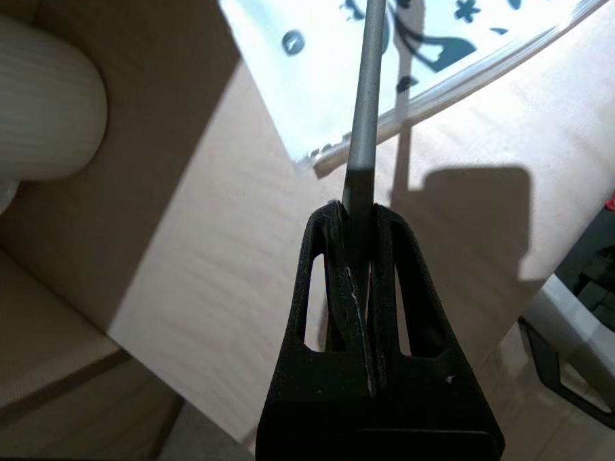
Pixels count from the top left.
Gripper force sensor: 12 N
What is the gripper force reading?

12 N

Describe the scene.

A black gripper holds a thin grey rod over a pale wood-grain surface, casting a strong shadow. A pale, patterned item with a clear-looking edge lies at the top, and a white rounded object sits in shadow at the upper left. Some white and black items are partly visible at the right edge.

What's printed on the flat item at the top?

It has dark bluish-grey floral and swirling shapes on a pale background.

How far is the printed bag @ 318,70 located from point 312,192 in mm?

about 66 mm

how far away is the printed bag @ 318,70 from the camera in this shot
Answer in mm.

about 237 mm

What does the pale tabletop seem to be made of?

Light wood or wood laminate

